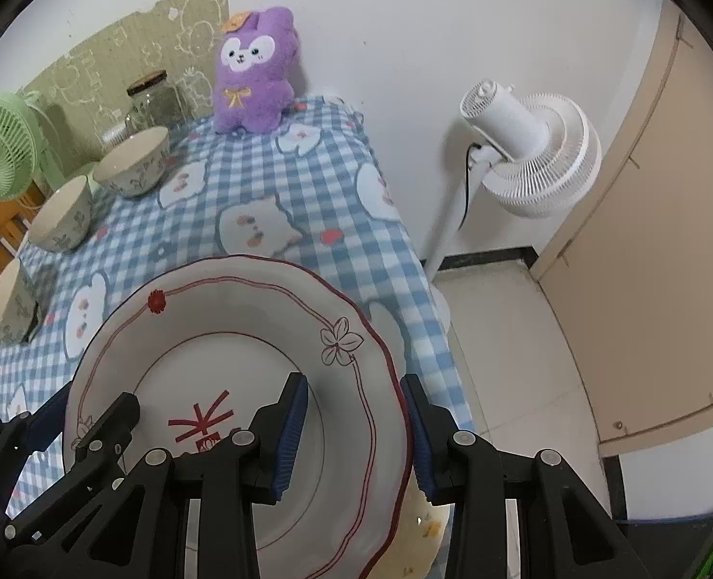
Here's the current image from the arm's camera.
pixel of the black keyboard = Can't see any black keyboard.
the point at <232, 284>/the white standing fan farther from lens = The white standing fan.
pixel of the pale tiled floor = <521, 352>
